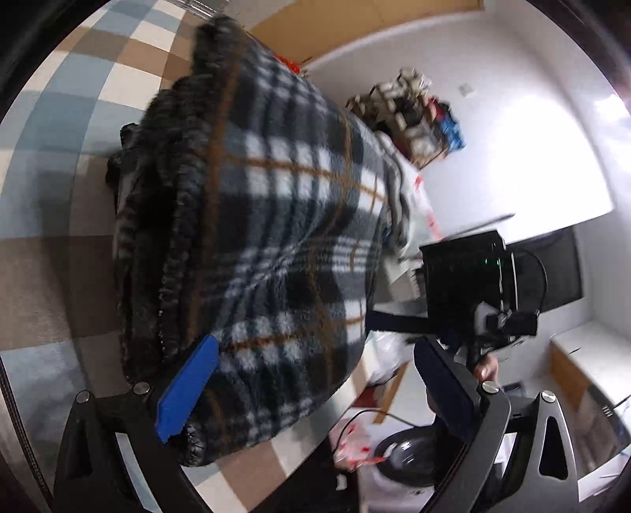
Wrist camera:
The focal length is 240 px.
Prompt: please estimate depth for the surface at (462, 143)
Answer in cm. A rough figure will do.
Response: 111 cm.

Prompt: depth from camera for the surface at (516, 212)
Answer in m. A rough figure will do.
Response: 1.09 m.

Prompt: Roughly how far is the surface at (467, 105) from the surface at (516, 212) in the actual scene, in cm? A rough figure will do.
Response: 77 cm.

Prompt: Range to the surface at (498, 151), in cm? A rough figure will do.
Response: 106 cm.

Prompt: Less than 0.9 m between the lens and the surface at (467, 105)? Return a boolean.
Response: False

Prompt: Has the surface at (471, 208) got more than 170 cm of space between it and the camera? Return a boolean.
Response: False

